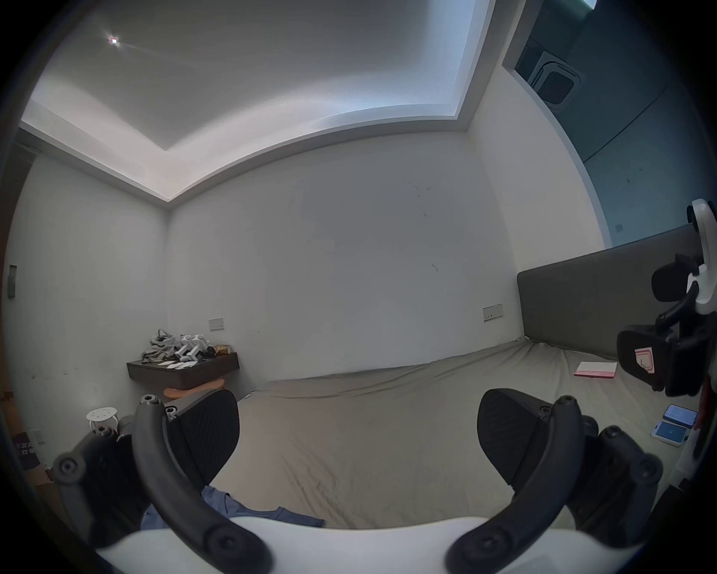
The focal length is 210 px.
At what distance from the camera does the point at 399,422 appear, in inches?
28.1 in
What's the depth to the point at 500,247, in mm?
1375 mm
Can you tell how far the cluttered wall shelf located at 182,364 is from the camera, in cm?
101.5 cm
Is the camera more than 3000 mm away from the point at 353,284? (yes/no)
No
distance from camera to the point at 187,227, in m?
1.647 m
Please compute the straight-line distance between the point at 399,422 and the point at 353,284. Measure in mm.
944 mm
